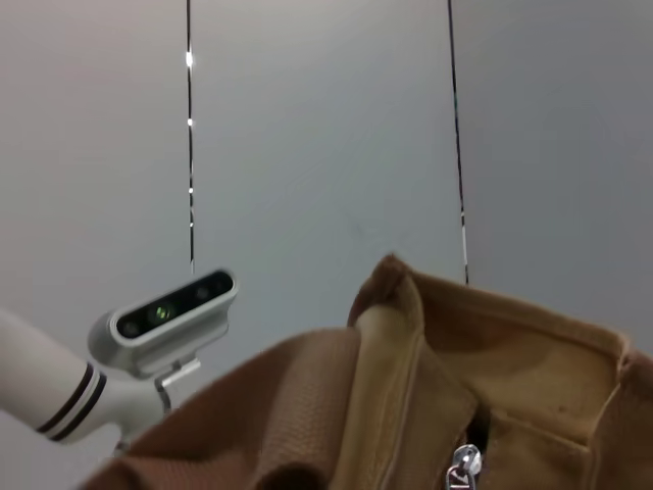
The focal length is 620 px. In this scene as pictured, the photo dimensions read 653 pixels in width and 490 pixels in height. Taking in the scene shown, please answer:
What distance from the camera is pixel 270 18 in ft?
2.936

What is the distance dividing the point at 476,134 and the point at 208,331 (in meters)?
0.651

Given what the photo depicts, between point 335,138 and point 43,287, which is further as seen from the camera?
point 335,138

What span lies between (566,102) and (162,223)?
21.25 inches

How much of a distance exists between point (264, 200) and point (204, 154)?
103 mm

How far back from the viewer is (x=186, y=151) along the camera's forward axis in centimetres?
84.5

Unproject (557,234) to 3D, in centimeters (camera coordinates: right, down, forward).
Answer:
(28.1, -1.5, 77.9)

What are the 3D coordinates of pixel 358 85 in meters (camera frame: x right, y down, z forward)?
(0.038, -0.241, 0.927)

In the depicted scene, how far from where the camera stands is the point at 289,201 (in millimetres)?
881

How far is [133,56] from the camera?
836mm

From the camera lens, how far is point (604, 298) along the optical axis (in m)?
0.713

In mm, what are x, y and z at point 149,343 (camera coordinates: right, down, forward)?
(-102, 54, 343)

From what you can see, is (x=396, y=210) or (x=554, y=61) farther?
(x=396, y=210)

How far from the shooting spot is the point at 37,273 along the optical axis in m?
0.779

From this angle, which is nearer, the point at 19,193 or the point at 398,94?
the point at 19,193

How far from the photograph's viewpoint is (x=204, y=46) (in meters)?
0.863

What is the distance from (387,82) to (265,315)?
0.397 meters

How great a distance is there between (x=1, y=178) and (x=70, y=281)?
152 millimetres

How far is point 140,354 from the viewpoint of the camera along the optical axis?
345mm

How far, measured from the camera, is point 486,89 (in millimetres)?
903

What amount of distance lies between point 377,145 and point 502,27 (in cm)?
23.8
